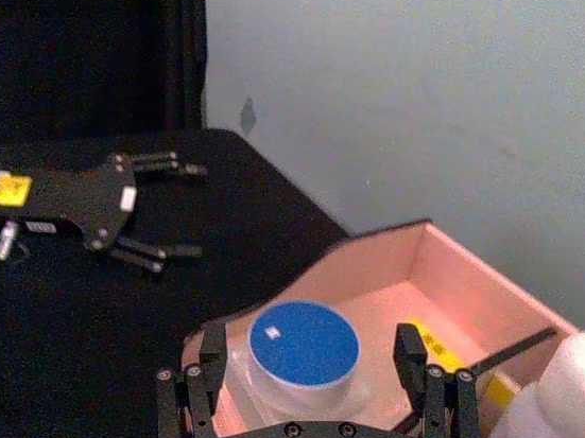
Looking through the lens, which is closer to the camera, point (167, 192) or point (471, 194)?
point (471, 194)

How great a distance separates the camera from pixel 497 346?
0.888ft

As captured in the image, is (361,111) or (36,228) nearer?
(36,228)

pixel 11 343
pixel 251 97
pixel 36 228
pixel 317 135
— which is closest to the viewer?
pixel 36 228

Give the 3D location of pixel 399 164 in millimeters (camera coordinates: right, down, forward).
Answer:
(115, -58, 448)

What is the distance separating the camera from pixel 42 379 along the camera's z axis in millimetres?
321

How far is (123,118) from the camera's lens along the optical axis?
86.6cm

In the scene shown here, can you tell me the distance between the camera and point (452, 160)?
15.21 inches

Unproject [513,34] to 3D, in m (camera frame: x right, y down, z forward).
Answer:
(0.168, -0.140, 0.311)

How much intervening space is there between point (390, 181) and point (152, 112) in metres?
0.623

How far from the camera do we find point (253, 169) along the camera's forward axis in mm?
681

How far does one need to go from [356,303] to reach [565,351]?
173 mm

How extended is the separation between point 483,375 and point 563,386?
73 millimetres

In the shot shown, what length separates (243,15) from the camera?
0.691m

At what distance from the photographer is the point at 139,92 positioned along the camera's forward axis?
2.822ft

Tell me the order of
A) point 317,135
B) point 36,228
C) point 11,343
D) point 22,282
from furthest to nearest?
point 317,135
point 22,282
point 11,343
point 36,228

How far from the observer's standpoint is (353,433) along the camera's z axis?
0.106 meters

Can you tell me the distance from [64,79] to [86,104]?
0.198 ft

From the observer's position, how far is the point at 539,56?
0.299m

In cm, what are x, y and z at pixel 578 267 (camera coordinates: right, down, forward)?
(21.1, 3.6, 30.8)

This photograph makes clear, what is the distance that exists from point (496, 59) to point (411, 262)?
176 mm

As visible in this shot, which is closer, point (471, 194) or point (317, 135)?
point (471, 194)

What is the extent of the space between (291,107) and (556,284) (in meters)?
0.421
